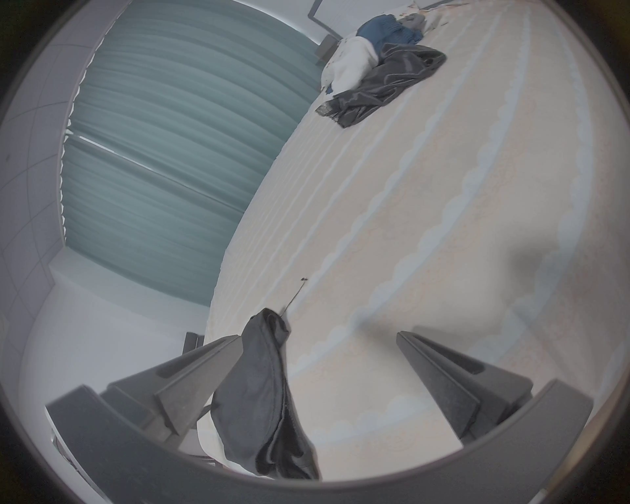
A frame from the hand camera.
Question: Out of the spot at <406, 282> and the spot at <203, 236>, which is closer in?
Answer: the spot at <406, 282>

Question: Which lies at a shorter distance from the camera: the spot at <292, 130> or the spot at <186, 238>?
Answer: the spot at <292, 130>

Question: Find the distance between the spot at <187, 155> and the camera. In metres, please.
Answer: 1.159 meters

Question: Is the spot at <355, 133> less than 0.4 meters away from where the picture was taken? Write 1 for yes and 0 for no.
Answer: 1

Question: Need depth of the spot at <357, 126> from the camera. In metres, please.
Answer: 0.268 meters

